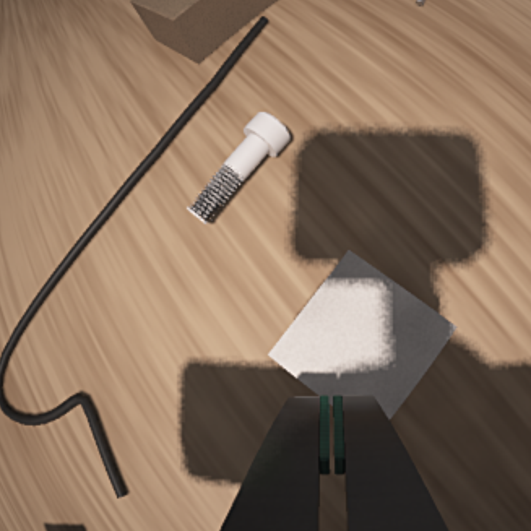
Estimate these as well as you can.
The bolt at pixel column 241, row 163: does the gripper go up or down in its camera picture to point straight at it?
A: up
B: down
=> A
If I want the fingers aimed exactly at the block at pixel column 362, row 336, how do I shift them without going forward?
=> Right: 0.8 cm, then up: 0.5 cm.
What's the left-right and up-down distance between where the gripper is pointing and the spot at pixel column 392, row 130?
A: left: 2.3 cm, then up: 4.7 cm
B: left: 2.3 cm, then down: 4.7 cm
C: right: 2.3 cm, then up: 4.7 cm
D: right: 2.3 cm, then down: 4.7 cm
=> C
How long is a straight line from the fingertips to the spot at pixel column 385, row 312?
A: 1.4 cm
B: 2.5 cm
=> B
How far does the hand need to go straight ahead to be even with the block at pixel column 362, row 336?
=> 1.6 cm.
